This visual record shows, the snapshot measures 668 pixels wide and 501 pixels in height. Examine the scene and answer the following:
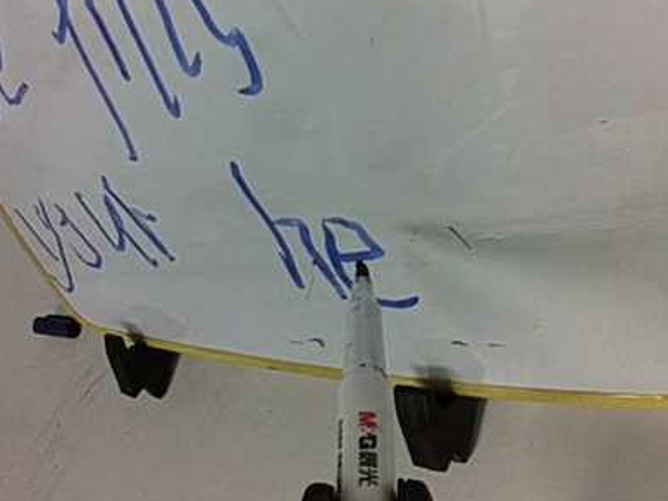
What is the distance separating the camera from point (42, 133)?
206 mm

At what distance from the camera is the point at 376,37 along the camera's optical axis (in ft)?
0.394

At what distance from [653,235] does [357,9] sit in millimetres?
82

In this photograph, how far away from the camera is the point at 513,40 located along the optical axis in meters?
0.107

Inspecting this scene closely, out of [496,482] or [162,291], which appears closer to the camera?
[496,482]

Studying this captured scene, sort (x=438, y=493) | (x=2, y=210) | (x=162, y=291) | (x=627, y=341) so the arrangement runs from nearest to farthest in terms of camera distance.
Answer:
(x=627, y=341) → (x=438, y=493) → (x=162, y=291) → (x=2, y=210)

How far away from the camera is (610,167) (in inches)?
4.50

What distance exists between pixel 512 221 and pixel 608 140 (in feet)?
0.106

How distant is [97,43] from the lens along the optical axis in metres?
0.160

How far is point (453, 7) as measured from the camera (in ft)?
0.355

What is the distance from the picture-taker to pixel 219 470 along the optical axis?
24.6cm

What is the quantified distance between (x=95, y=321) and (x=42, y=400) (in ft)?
0.302

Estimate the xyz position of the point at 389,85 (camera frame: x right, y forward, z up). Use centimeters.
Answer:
(1.2, 12.7, 3.6)

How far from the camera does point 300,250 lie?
178 mm

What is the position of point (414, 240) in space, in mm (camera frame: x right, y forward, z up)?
(21, 154, 3)

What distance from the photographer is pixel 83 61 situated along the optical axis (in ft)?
0.551

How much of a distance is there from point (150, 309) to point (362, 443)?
0.563ft

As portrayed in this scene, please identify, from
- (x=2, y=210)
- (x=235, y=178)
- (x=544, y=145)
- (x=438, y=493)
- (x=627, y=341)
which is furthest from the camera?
(x=2, y=210)

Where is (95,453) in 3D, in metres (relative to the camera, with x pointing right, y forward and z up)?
(-0.129, 0.292, -0.110)

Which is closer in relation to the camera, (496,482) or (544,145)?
(544,145)

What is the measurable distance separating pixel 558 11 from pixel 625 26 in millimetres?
13

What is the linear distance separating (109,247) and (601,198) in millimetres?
189

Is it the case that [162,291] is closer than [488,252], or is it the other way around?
[488,252]
